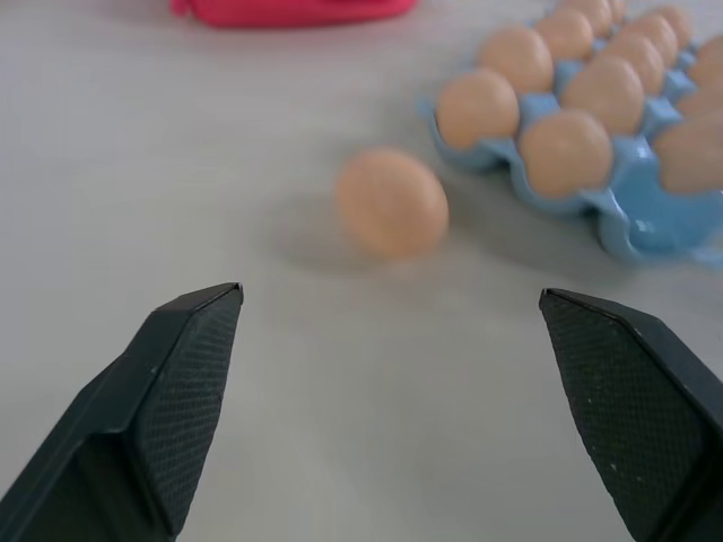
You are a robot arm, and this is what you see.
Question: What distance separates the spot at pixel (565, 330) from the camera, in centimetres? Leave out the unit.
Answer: 9.2

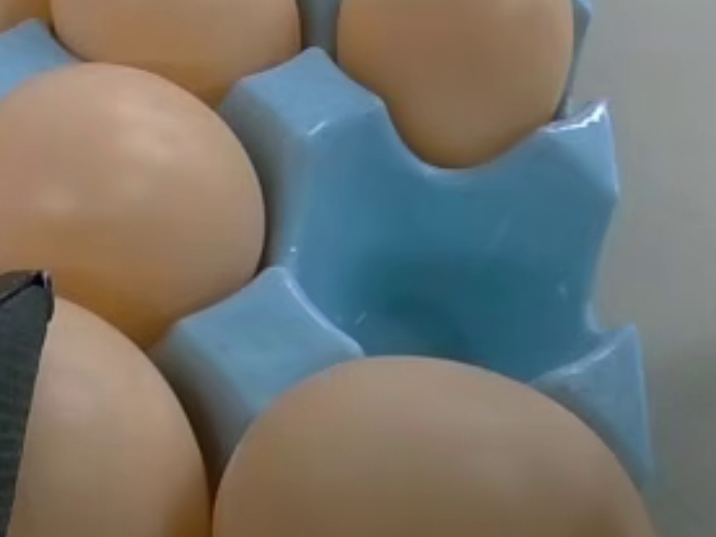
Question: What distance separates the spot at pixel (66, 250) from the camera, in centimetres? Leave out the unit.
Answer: 12.7

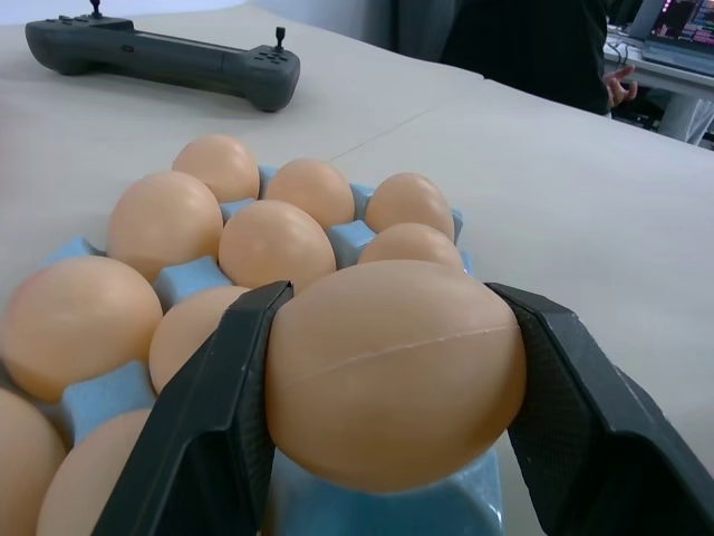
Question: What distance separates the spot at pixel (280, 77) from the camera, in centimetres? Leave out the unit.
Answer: 35.2

